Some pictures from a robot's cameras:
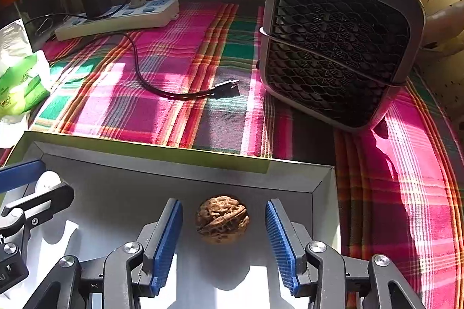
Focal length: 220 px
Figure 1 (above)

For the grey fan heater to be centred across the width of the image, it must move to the left.
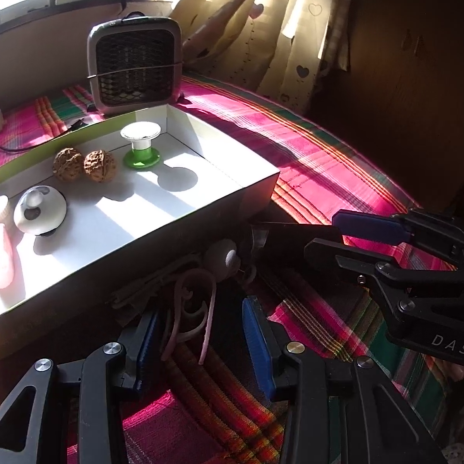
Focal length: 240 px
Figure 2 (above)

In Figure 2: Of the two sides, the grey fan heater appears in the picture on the left.
